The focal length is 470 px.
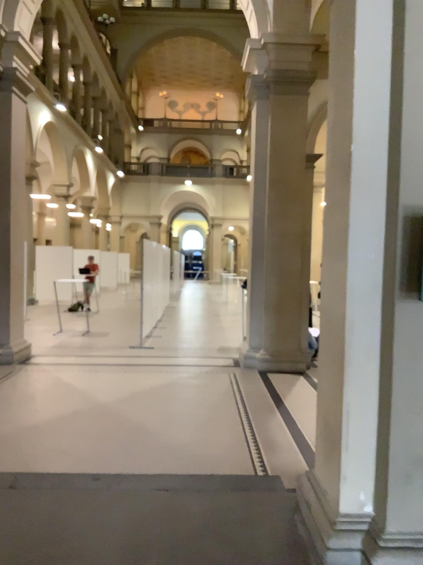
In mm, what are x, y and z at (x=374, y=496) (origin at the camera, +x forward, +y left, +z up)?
(2344, -809, -1086)

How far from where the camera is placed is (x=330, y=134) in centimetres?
284

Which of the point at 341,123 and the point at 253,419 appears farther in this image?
the point at 253,419

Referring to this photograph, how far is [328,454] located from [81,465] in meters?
1.86

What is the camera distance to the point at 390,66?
2.29 meters

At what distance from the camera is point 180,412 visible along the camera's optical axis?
15.7 feet

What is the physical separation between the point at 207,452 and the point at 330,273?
6.38 ft

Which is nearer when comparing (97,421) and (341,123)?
(341,123)

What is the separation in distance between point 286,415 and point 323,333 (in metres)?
2.20

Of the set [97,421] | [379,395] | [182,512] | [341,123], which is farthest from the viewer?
[97,421]

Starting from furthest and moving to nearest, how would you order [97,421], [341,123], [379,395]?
[97,421]
[341,123]
[379,395]

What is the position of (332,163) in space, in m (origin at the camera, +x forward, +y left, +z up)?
(2.75, -0.71, 0.65)

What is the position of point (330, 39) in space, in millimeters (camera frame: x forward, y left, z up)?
(2908, -734, 1447)

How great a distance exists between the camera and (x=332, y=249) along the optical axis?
2652 millimetres

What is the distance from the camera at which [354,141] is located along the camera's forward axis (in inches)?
93.1

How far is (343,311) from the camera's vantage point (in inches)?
95.0

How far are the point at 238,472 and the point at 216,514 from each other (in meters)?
0.59

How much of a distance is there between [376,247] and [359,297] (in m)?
0.27

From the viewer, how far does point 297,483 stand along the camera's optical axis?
3.36 meters

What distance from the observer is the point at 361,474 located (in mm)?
2420

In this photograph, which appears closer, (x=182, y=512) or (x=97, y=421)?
(x=182, y=512)

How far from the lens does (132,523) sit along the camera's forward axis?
2.80 meters

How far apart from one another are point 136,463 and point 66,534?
3.05ft
